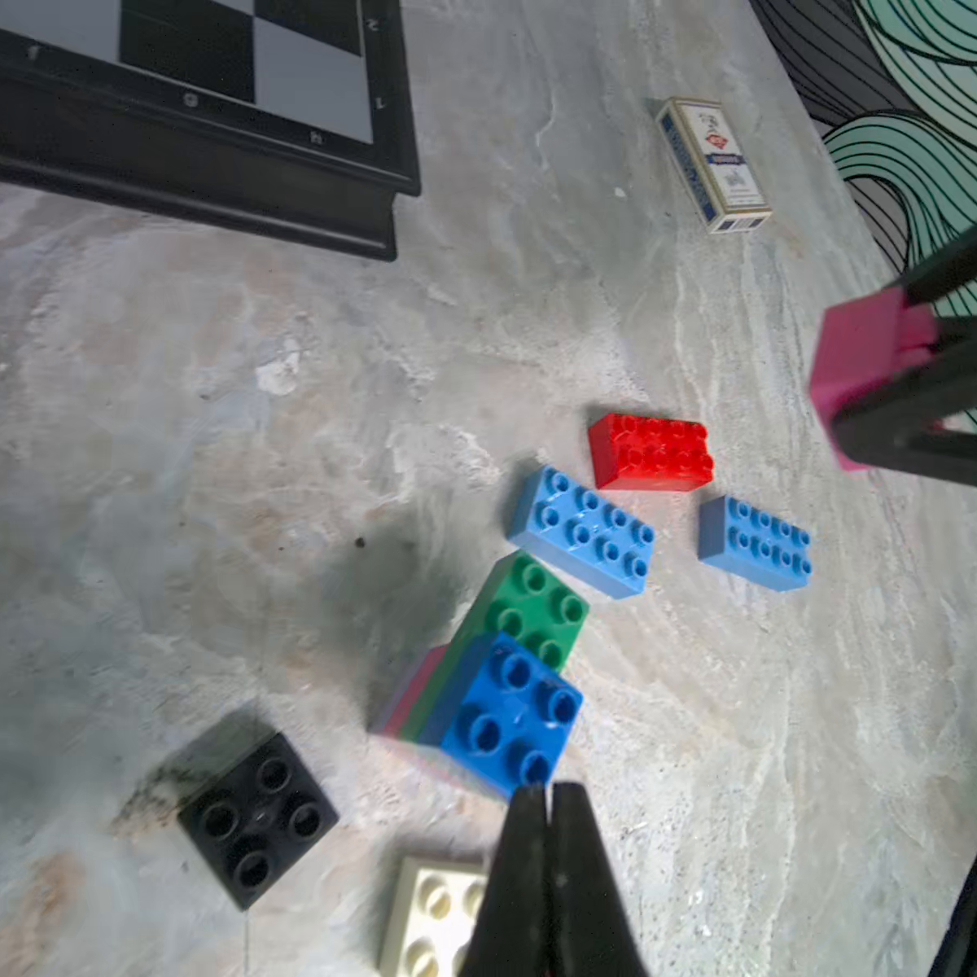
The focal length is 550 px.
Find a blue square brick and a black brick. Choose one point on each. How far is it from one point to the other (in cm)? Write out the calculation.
Blue square brick: at (509, 715), depth ≈ 14.0 cm
Black brick: at (256, 812), depth ≈ 15.7 cm
Gap in the image plane ≈ 8.1 cm
Depth gap = 15.7 - 14.0 = 1.7 cm
Straight-line distance = √(gap in the image plane² + depth gap²) = √(8.1² + 1.7²) = 8.3 cm
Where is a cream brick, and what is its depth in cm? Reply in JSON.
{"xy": [430, 918], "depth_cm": 17.0}
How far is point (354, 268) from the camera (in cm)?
24.4
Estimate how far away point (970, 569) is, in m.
0.442
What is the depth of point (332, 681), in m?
0.194
